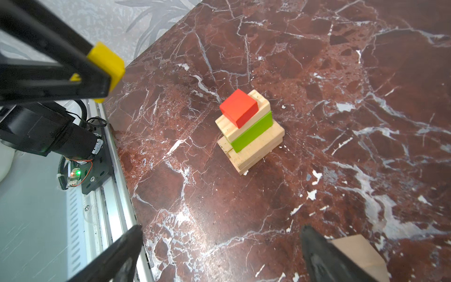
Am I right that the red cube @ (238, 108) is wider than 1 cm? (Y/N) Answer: Y
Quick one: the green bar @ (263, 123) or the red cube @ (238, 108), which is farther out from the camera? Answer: green bar
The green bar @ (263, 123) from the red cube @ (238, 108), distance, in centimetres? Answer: 4.8
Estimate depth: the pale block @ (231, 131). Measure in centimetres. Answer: 17.7
